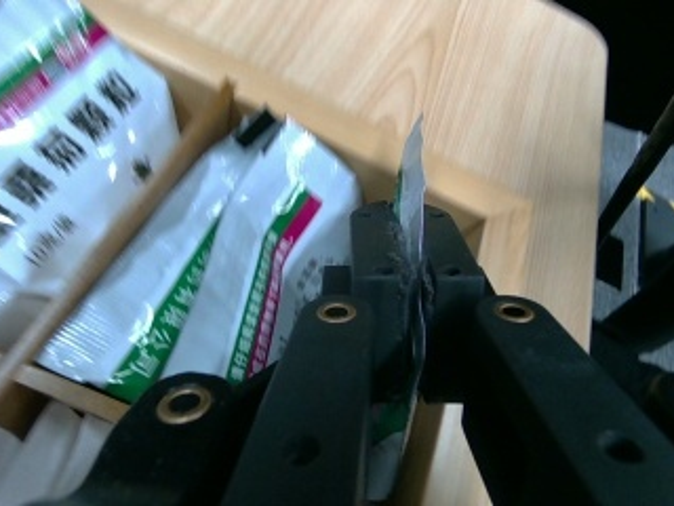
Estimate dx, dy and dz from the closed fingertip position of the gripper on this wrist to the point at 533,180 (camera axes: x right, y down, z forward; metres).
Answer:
(0.084, -0.039, 0.117)

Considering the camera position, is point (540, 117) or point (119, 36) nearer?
point (119, 36)

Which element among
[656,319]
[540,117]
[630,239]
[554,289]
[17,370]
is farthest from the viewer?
[630,239]

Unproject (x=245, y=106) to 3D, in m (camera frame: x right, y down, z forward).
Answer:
(-0.021, -0.034, 0.107)

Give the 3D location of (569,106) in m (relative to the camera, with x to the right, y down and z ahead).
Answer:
(0.139, -0.087, 0.264)

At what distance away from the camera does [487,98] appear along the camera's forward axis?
0.813 ft

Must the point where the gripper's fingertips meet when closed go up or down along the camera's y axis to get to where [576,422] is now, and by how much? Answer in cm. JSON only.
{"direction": "down", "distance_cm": 1.8}

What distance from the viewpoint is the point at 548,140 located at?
0.24 metres

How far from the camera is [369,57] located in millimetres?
239

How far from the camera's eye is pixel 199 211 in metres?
0.10

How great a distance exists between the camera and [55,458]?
0.07 m

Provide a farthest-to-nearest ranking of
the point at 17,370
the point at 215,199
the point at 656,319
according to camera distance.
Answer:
the point at 656,319 > the point at 215,199 > the point at 17,370

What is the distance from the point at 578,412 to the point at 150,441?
5.1 cm

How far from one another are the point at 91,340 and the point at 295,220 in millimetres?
47

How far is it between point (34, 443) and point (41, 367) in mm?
11

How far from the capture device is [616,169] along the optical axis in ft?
4.11

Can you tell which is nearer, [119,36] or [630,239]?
[119,36]

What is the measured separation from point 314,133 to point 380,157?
0.64 inches

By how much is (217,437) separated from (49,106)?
0.251ft

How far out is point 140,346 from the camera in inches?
3.16

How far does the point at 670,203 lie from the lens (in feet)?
3.95

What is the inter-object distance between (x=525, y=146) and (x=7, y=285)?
0.23m

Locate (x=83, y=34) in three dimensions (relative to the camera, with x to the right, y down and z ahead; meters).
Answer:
(-0.053, -0.046, 0.099)

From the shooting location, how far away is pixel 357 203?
0.333ft

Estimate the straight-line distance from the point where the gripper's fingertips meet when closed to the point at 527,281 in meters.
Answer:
0.11

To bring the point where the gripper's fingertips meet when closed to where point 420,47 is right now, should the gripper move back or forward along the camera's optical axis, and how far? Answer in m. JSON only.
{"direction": "forward", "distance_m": 0.142}

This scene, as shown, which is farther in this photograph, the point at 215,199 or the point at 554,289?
the point at 554,289
